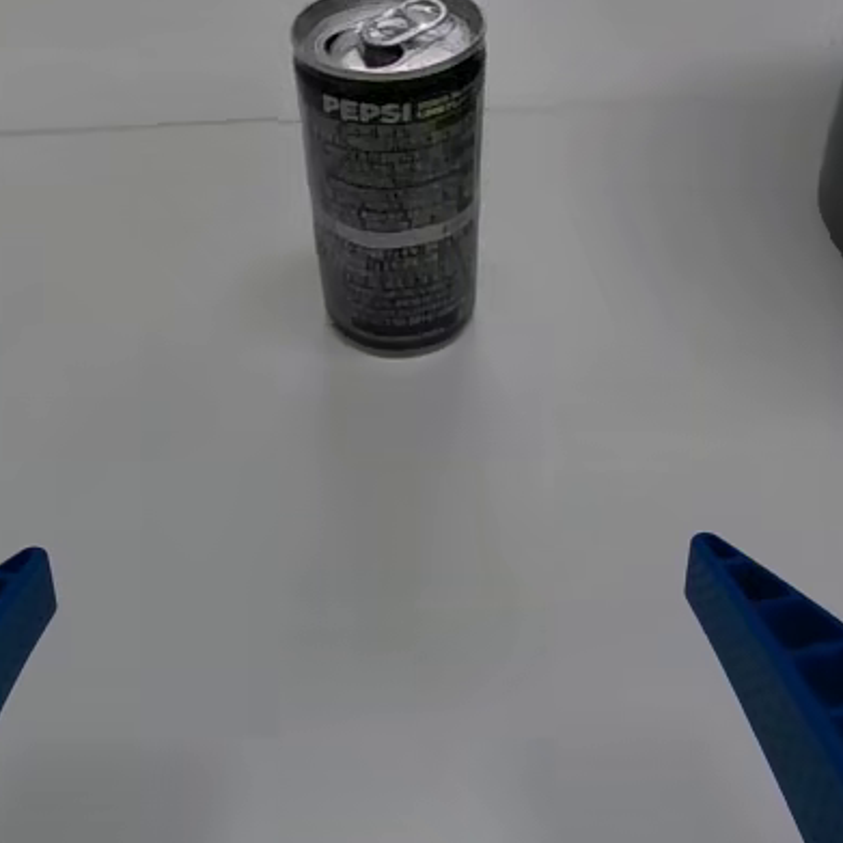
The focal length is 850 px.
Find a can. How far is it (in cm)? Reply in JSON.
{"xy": [389, 171], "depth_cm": 23.1}
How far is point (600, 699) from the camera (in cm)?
20.2
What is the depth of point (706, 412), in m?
0.260
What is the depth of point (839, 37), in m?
0.418
